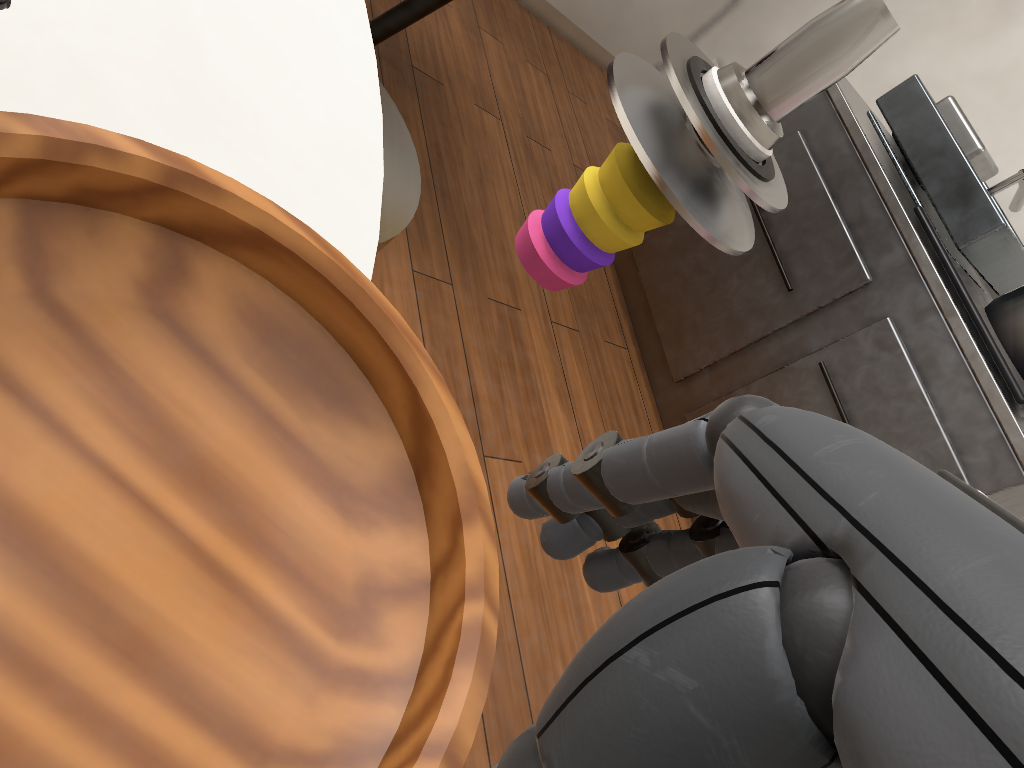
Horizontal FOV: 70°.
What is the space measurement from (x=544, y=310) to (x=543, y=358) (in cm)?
18.8

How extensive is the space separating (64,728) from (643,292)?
235.4 cm

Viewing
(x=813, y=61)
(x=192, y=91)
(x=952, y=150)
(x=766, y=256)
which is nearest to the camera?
(x=192, y=91)

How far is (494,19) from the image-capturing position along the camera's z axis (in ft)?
9.350

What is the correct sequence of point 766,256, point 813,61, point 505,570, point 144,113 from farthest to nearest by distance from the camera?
point 766,256 > point 505,570 > point 813,61 > point 144,113

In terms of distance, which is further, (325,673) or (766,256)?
(766,256)

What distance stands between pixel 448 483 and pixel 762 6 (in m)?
3.471

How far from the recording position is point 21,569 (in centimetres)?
31.6

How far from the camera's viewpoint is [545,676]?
1.524 m

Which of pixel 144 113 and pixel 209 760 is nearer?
pixel 209 760

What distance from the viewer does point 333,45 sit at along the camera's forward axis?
2.269 feet

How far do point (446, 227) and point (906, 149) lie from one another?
1.297 metres

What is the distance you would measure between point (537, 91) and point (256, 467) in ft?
8.903

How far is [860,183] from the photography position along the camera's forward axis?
204.9cm

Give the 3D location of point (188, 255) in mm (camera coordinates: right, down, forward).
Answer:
(-186, -74, 416)

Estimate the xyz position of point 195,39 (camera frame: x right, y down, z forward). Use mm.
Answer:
(-246, -267, 562)

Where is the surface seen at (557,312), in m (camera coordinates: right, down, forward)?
(0.139, -0.218, 2.210)

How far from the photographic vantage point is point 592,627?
169.6cm

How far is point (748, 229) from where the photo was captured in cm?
89.4

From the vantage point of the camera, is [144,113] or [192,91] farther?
[192,91]

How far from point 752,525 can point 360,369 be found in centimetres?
39.3

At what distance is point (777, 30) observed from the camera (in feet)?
10.294

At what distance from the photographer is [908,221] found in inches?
75.73
